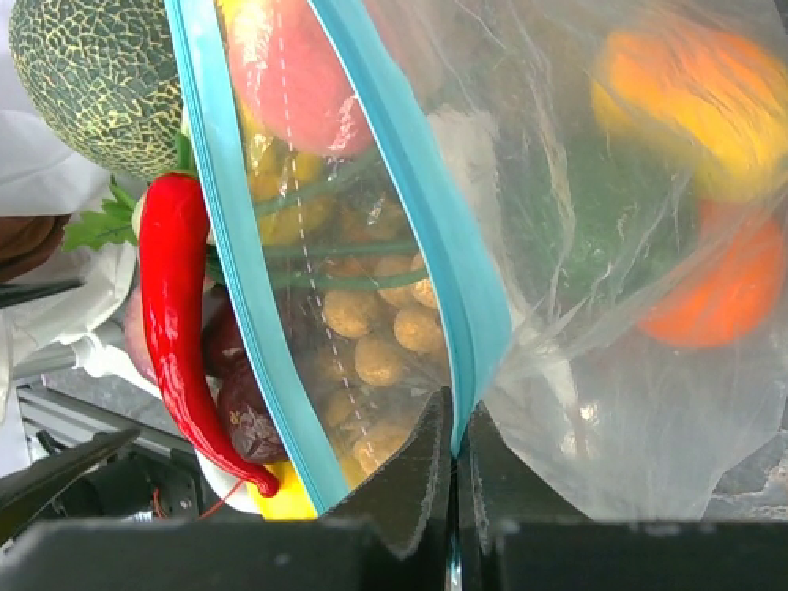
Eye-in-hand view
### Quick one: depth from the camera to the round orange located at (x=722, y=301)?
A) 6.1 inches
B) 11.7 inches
B) 11.7 inches

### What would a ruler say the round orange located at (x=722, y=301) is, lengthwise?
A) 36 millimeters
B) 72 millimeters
B) 72 millimeters

